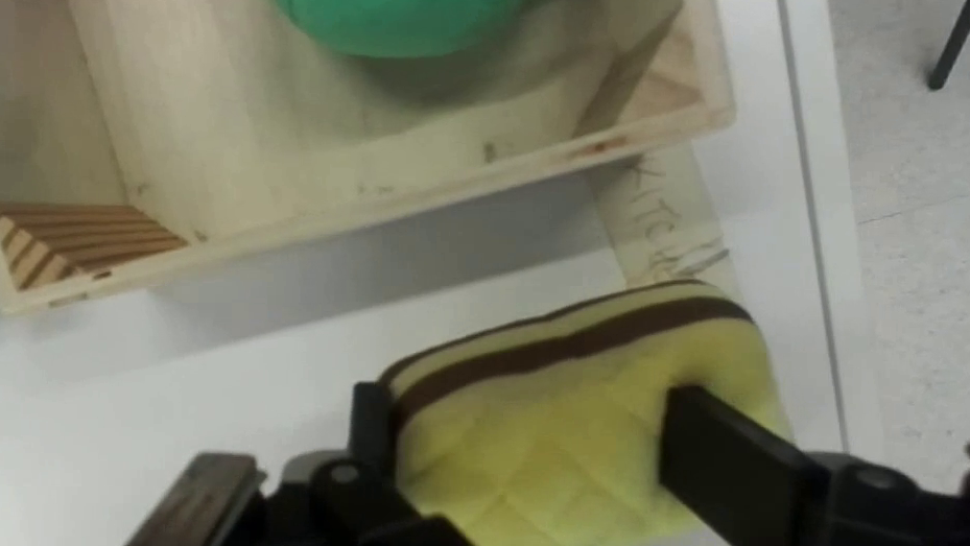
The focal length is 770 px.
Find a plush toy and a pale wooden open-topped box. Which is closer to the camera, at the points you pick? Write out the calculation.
Plush toy: pixel (373, 12), depth ≈ 14.0 cm
Pale wooden open-topped box: pixel (173, 142), depth ≈ 19.6 cm
Comparison: 14.0 < 19.6
Closer to the camera: plush toy
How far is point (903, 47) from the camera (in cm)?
88.3
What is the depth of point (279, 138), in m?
0.192
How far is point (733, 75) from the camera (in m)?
0.173
